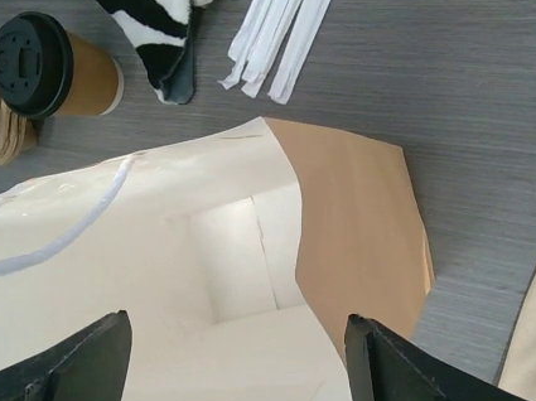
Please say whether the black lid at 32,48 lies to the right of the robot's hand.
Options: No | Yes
No
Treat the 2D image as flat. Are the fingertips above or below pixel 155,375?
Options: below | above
above
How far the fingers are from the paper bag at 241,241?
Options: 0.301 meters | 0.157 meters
0.301 meters
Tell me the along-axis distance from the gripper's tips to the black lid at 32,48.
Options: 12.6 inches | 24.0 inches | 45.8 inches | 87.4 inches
12.6 inches
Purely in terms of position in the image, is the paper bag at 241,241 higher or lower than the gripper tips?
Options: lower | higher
higher
